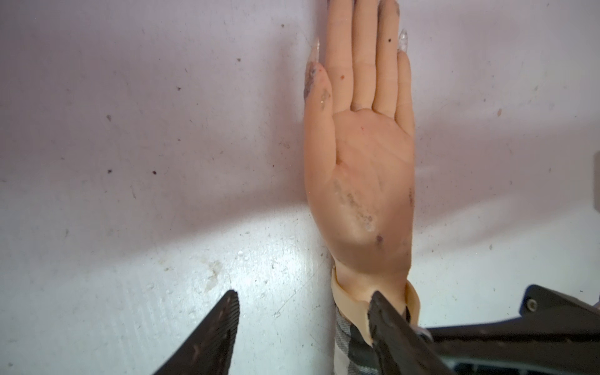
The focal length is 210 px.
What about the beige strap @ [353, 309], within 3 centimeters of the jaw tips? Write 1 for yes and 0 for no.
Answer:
0
